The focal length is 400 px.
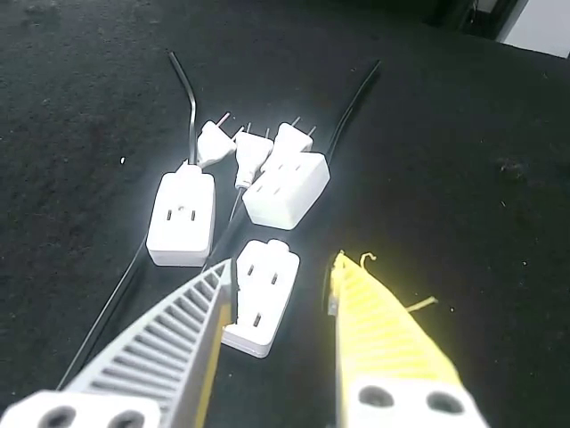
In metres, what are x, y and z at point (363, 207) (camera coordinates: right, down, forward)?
(0.054, -0.001, 0.246)

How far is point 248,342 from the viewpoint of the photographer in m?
0.17

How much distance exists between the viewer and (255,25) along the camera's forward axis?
362 mm

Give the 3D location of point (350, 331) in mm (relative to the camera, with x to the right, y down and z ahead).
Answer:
(17, 27, 90)

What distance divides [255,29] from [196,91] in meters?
0.10

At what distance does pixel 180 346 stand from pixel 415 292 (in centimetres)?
15.4

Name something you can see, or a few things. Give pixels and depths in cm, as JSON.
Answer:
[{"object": "small outlet", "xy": [262, 303], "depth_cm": 17.6}, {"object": "block outlet", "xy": [285, 187], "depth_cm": 20.9}, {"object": "long outlet", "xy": [182, 214], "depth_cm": 20.3}]

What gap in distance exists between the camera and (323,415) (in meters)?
0.17

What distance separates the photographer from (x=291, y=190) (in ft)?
0.68

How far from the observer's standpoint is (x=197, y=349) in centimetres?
9.4

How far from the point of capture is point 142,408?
0.237ft

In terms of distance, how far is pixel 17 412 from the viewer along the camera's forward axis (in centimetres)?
6.9

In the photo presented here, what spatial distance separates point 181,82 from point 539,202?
0.26 meters

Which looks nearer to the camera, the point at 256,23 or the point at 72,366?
the point at 72,366

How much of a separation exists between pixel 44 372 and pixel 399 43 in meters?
0.36

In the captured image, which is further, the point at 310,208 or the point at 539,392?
the point at 310,208

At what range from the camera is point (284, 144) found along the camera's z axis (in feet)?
0.84

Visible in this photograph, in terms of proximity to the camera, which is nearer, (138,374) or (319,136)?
(138,374)
